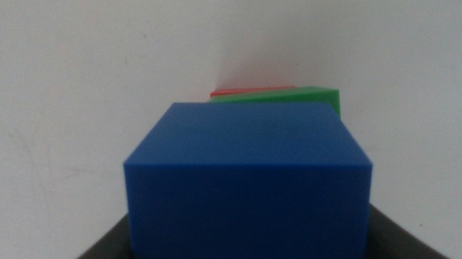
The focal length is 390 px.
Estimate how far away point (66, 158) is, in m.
0.243
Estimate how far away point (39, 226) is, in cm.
24.7
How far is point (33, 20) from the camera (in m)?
0.234
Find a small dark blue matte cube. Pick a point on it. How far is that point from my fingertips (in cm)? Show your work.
Where the fingertips would meet: at (255, 219), depth ~ 11.9 cm
Small dark blue matte cube: at (248, 172), depth ~ 9.0 cm
Ahead = object depth - fingertip depth = 9.0 - 11.9 = -2.9 cm
Right of the fingertips ~ -0.3 cm
Down from the fingertips ~ -1.8 cm
Total distance = sqrt(ahead**2 + right**2 + down**2) = sqrt((-2.9)**2 + (-0.3)**2 + (-1.8)**2) = 3.4 cm
